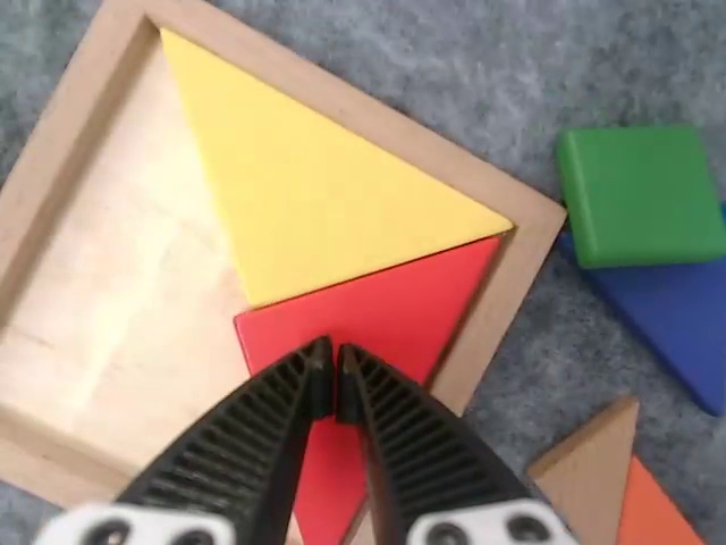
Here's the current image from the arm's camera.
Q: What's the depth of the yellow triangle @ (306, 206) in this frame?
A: about 12.7 centimeters
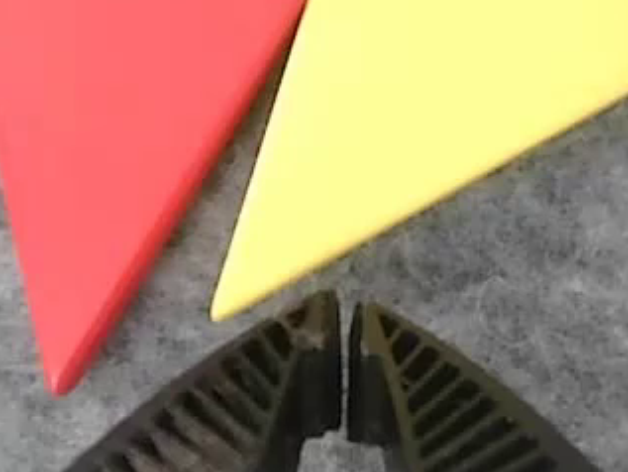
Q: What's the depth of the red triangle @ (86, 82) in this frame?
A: about 13.0 centimeters
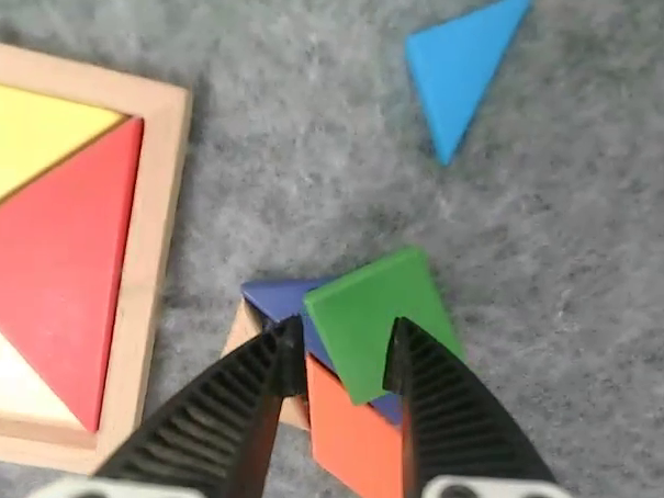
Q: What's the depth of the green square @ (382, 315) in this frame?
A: about 14.2 centimeters
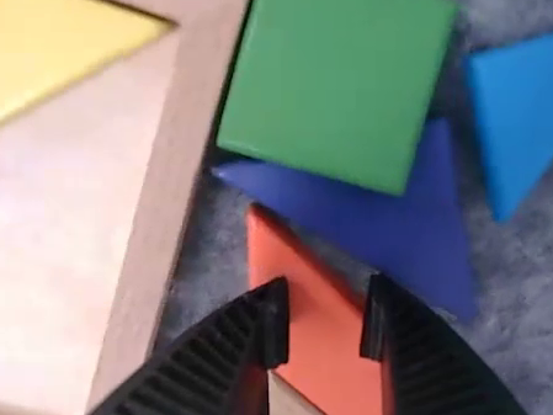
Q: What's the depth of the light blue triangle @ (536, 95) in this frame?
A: about 9.9 centimeters
